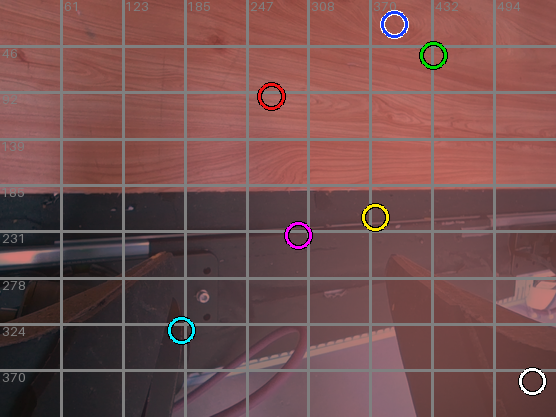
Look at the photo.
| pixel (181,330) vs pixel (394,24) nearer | pixel (181,330) |
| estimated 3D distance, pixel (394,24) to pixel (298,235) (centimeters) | 22.6 |
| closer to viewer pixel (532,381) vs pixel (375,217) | pixel (532,381) |
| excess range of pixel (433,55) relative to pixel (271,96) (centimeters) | 7.4 |
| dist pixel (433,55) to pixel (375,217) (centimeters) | 18.2 |
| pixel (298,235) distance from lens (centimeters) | 35.0 |
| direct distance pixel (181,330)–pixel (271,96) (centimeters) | 21.2 |
